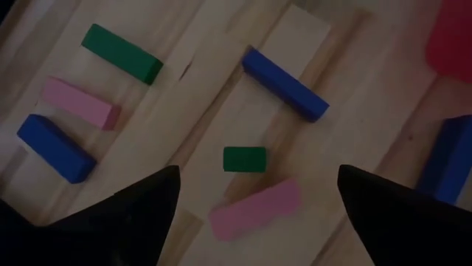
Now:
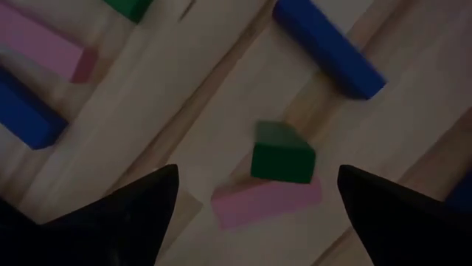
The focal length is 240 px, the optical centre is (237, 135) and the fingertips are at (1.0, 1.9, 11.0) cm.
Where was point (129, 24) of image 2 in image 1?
[144, 86]
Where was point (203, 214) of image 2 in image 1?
[204, 231]
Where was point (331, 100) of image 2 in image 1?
[296, 126]
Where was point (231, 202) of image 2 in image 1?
[224, 215]
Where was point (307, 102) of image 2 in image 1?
[278, 129]
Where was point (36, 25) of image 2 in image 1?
[81, 92]
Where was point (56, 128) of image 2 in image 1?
[88, 165]
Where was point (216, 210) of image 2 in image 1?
[213, 224]
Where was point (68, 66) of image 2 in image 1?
[101, 118]
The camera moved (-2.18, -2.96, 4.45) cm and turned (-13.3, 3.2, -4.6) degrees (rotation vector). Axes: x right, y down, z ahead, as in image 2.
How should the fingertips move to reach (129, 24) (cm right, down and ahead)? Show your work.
Match in image 1: (144, 86)
Lens distortion: small, but the parallax is too slight for a reliable depth
Depth ≈ 16.5 cm
Right of the camera = (x - centre x) · depth / focal length = (129 - 237) · 16.5 / 240 = -7.4 cm
Down from the camera = (y - centre y) · depth / focal length = (24 - 135) · 16.5 / 240 = -7.6 cm
From the fingertips = (right, down, depth) - fingertips = (-7.4, -7.6, 16.5) - (1.0, 1.9, 11.0) = (-8.4, -9.5, 5.5) cm
Would the fingertips close on that exact spot? no
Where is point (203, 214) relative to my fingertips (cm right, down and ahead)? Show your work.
Match in image 1: (204, 231)
Lens distortion: small
With the camera's turn undone = (204, 231) rotated by (13.3, -3.2, 4.6) degrees = (188, 168)
Parallax in y = 168 - 214 = -46 px
Pixels from centre = 168 - 135 = 33 px
Depth = (focal length · move down - pixels from centre · move ahead) / parallax = (240 · (-2.96) - 33 · 4.45) / (-46) = (-710.4 - 146.85) / (-46) = -857.25 / (-46) = 18.6 cm
Right of the camera = (x - centre x) · depth / focal length = (203 - 237) · 18.6 / 240 = -2.6 cm
Down from the camera = (y - centre y) · depth / focal length = (214 - 135) · 18.6 / 240 = 6.1 cm
From the fingertips = (right, down, depth) - fingertips = (-2.6, 6.1, 18.6) - (1.0, 1.9, 11.0) = (-3.6, 4.2, 7.6) cm
Would the fingertips close on that exact spot? no
